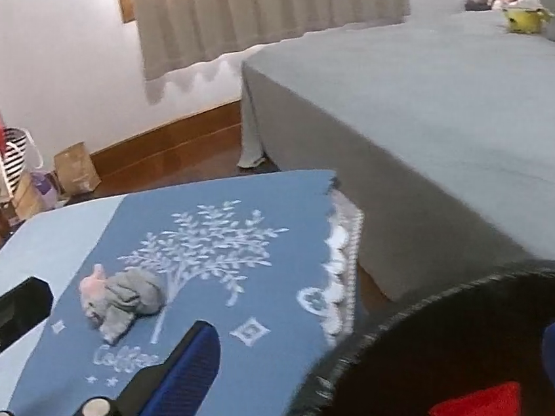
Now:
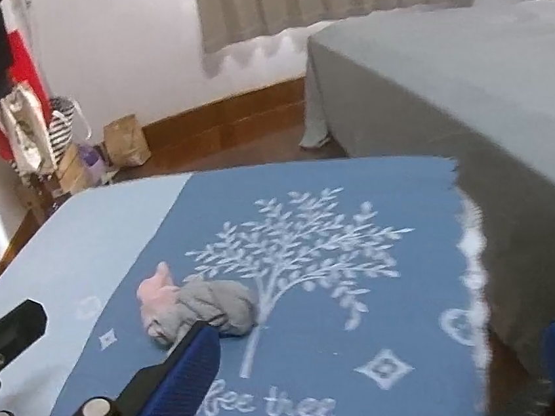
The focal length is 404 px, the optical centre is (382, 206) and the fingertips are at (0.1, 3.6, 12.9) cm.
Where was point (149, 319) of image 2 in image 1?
[86, 303]
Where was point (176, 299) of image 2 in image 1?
[104, 287]
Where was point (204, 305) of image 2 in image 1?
[124, 289]
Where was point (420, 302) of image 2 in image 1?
[283, 283]
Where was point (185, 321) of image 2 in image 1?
[111, 302]
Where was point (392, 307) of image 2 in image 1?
[262, 288]
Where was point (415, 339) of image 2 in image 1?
[275, 310]
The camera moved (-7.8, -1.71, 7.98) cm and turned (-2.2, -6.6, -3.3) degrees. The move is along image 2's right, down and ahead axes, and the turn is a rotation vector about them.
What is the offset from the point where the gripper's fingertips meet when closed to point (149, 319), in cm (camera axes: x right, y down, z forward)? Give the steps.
Same point in image 1: (86, 303)
Lens distortion: too large to triangulate
Estimated depth ≈ 24.8 cm
Right of the camera ≈ -16.8 cm
Down from the camera ≈ 8.1 cm
From the fingertips = (right, down, depth) - fingertips = (-16.8, 8.1, 24.8) - (0.1, 3.6, 12.9) = (-16.9, 4.5, 11.9) cm
Would the fingertips close on that exact spot? no
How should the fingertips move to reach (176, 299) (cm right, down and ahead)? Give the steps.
Same point in image 1: (104, 287)
Lens distortion: too large to triangulate
Estimated depth ≈ 25.7 cm
Right of the camera ≈ -14.8 cm
Down from the camera ≈ 6.6 cm
From the fingertips = (right, down, depth) - fingertips = (-14.8, 6.6, 25.7) - (0.1, 3.6, 12.9) = (-14.9, 3.0, 12.8) cm
Would the fingertips close on that exact spot? no
